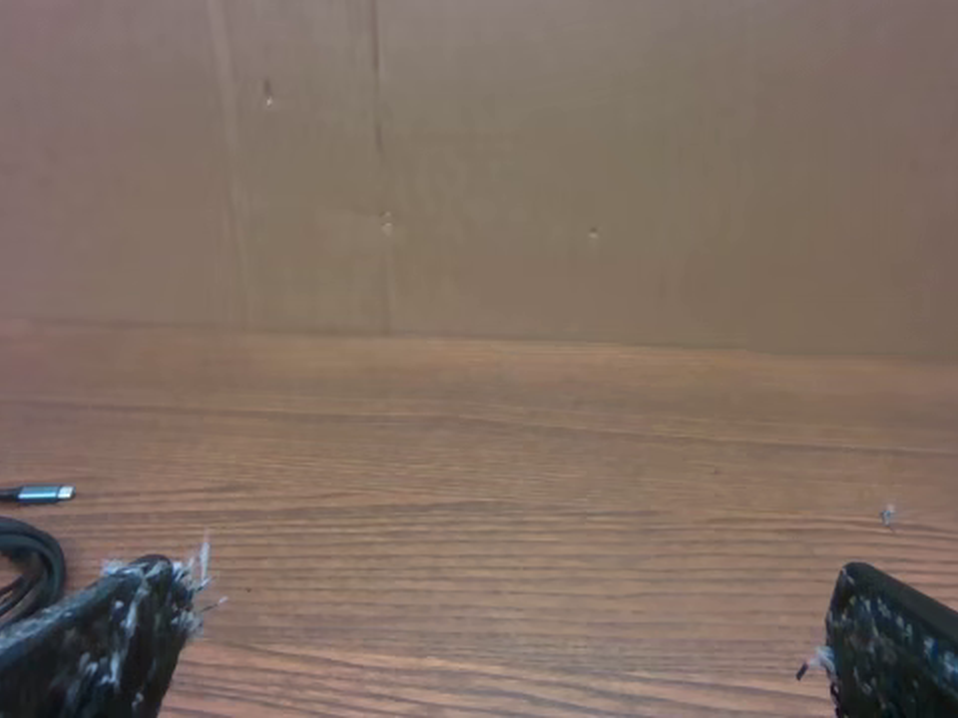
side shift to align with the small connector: left: 30.6 centimeters
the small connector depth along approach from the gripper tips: 25.6 centimeters
